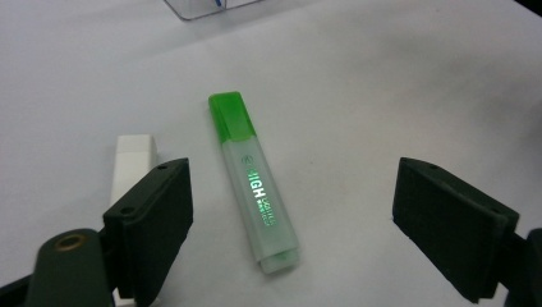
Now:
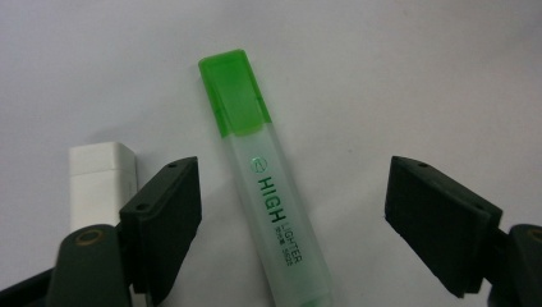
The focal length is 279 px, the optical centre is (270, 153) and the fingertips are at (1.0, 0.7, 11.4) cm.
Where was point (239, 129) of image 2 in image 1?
[234, 137]
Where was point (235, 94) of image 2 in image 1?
[233, 116]
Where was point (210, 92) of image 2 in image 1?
[215, 114]
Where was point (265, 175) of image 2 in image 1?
[252, 167]
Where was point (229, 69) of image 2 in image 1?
[229, 102]
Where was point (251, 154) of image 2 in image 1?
[242, 152]
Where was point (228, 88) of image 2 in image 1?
[228, 112]
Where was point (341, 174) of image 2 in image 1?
[306, 178]
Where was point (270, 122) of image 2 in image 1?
[255, 136]
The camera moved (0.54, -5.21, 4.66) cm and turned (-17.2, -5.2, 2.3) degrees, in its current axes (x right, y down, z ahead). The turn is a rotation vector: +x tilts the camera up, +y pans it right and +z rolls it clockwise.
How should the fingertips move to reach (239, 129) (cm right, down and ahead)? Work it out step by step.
Same point in image 1: (234, 137)
Lens distortion: small
Without the rotation = (234, 137) rotated by (17.2, 5.2, -2.3) degrees = (256, 50)
Shift in y = 50 − 129 = -79 px
Pixels from centre = 50 − 153 = -103 px
Depth = (focal length × move down − pixels from centre × move ahead) ÷ shift = (279 × (-5.21) − (-103) × 4.66) ÷ (-79) = (-1453.59 − (-479.98)) ÷ (-79) = -973.61 ÷ (-79) = 12.3 cm
Right of the camera = (x − centre x) × depth ÷ focal length = (239 − 270) × 12.3 ÷ 279 = -1.4 cm
Down from the camera = (y − centre y) × depth ÷ focal length = (129 − 153) × 12.3 ÷ 279 = -1.1 cm
Offset = (right, down, depth) − fingertips = (-1.4, -1.1, 12.3) − (1.0, 0.7, 11.4) = (-2.4, -1.8, 0.9) cm
Is that point where the fingertips would close? maybe
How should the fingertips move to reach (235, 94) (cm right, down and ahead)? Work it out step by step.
Same point in image 1: (233, 116)
Lens distortion: small
Without the rotation = (233, 116) rotated by (17.2, 5.2, -2.3) degrees = (253, 26)
Shift in y = 26 − 94 = -68 px
Pixels from centre = 26 − 153 = -127 px
Depth = (focal length × move down − pixels from centre × move ahead) ÷ shift = (279 × (-5.21) − (-127) × 4.66) ÷ (-68) = (-1453.59 − (-591.82)) ÷ (-68) = -861.77 ÷ (-68) = 12.7 cm
Right of the camera = (x − centre x) × depth ÷ focal length = (235 − 270) × 12.7 ÷ 279 = -1.6 cm
Down from the camera = (y − centre y) × depth ÷ focal length = (94 − 153) × 12.7 ÷ 279 = -2.7 cm
Offset = (right, down, depth) − fingertips = (-1.6, -2.7, 12.7) − (1.0, 0.7, 11.4) = (-2.6, -3.4, 1.3) cm
Is that point where the fingertips would close? no
